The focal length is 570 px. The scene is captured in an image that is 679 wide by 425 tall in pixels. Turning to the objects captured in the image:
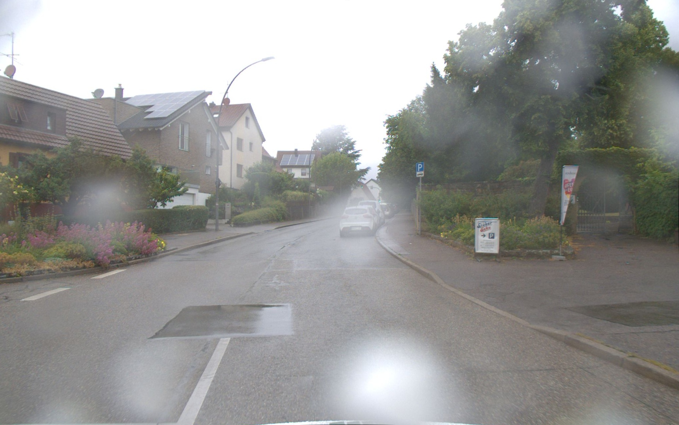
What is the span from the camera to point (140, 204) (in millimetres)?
31358

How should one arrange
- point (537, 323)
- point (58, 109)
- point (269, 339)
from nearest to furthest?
point (269, 339) → point (537, 323) → point (58, 109)

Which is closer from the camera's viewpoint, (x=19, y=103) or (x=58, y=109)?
(x=19, y=103)

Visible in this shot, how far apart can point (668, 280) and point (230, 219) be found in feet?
129

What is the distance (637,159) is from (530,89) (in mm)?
6693

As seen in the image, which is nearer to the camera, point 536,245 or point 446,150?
point 536,245

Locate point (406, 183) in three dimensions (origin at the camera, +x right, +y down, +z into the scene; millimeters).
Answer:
(5042, -1984, 47225)

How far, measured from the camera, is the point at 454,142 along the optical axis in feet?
92.0

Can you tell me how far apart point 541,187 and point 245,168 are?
4545 cm

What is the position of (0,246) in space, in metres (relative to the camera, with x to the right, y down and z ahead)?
(-8.51, 0.87, 14.09)

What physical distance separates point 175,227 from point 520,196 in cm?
1938

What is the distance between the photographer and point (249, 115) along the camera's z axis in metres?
66.2

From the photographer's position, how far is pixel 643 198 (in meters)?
22.1

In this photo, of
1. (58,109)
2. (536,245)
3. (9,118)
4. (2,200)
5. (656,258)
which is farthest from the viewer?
(58,109)

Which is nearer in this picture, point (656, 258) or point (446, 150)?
point (656, 258)

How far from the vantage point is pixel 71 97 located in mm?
32960

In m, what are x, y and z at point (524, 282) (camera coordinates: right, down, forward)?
(3.41, 1.33, 10.84)

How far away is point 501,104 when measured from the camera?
2129 centimetres

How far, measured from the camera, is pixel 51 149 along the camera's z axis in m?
28.8

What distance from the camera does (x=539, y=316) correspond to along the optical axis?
25.7 ft

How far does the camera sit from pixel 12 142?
26.7m

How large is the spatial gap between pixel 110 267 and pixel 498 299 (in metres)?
10.2

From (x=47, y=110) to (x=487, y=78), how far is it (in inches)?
881
